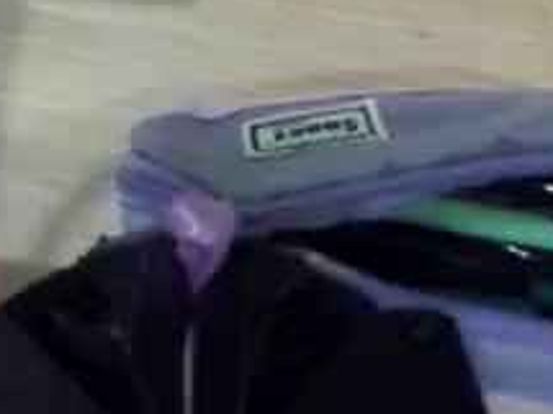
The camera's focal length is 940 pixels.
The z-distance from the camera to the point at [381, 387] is 13.6 centimetres.
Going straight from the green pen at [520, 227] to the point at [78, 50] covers 15.8 centimetres.
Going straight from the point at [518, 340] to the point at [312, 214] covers 5.8 centimetres.
